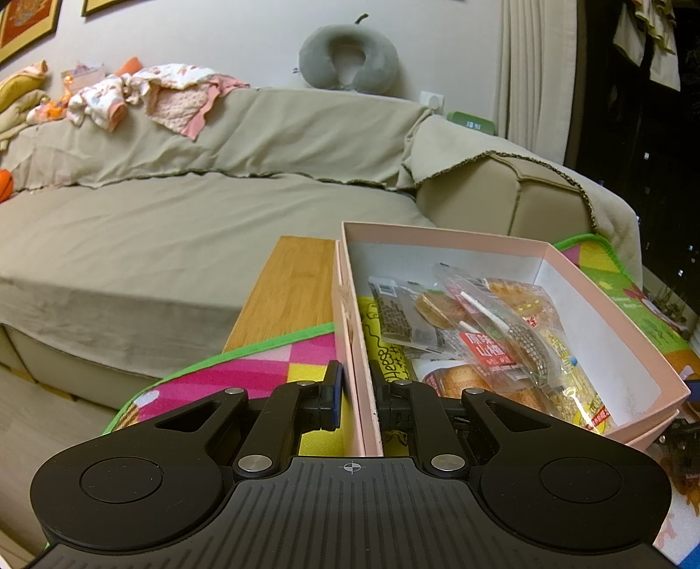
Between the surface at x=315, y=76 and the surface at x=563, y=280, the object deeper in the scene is the surface at x=315, y=76.
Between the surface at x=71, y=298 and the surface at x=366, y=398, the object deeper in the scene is the surface at x=71, y=298.
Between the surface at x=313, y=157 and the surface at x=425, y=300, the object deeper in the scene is the surface at x=313, y=157.
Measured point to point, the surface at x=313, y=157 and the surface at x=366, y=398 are 901 mm apart.
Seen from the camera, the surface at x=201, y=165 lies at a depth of 883 mm.
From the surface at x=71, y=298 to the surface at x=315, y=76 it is 914 mm.
